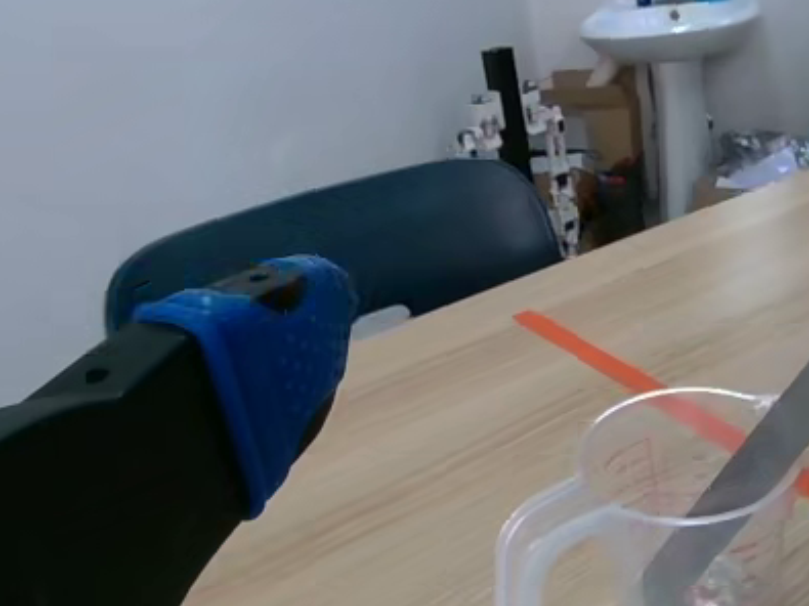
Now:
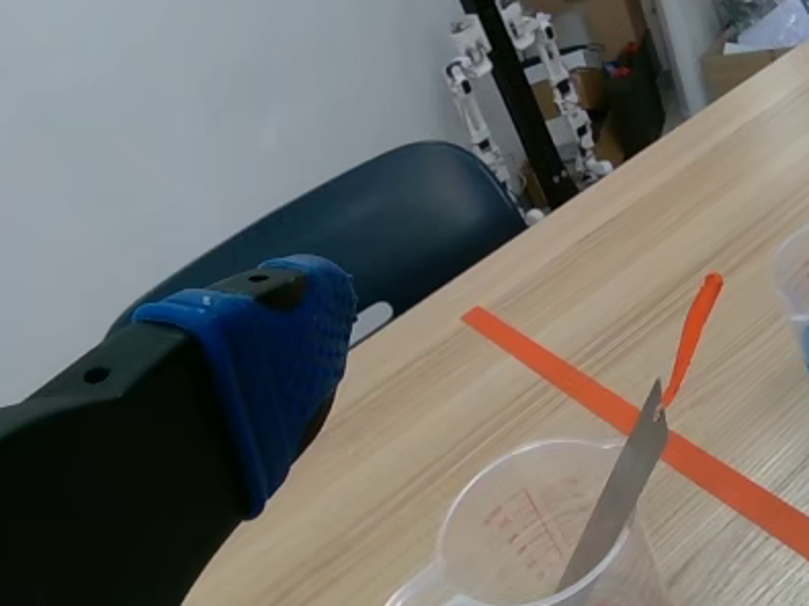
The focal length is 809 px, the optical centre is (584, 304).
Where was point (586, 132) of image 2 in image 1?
[573, 227]
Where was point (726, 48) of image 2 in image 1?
[718, 181]
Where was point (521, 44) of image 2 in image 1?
[533, 129]
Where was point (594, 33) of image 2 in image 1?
[595, 142]
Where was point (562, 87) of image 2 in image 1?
[560, 179]
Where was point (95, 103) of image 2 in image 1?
[117, 71]
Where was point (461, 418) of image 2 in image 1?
[520, 401]
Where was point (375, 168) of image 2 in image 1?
[431, 171]
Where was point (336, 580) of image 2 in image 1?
[380, 528]
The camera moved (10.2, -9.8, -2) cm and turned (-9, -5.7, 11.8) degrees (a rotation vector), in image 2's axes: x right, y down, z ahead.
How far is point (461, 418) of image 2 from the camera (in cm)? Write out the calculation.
In image 1: (520, 401)
Lens distortion: small
Without the rotation = (520, 401) rotated by (9, 5.7, -11.8) degrees = (608, 277)
Disparity in x = 608 - 461 = 147 px
Pixels from centre = 608 - 584 = 24 px
Depth = (focal length * move right - pixels from centre * move ahead) / disparity = (809 * 10.2 - 24 * (-2)) / 147 = (8251.8 - (-48)) / 147 = 8299.8 / 147 = 56.5 cm
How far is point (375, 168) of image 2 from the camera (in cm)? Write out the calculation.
In image 1: (431, 171)
Lens distortion: small
Without the rotation = (431, 171) rotated by (9, 5.7, -11.8) degrees = (471, 67)
Disparity in y = 67 - 168 = -101 px
Pixels from centre = 67 - 304 = -237 px
Depth = (focal length * move down - pixels from centre * move ahead) / disparity = (809 * (-9.8) - (-237) * (-2)) / (-101) = (-7928.2 - 474) / (-101) = -8402.2 / (-101) = 83.2 cm
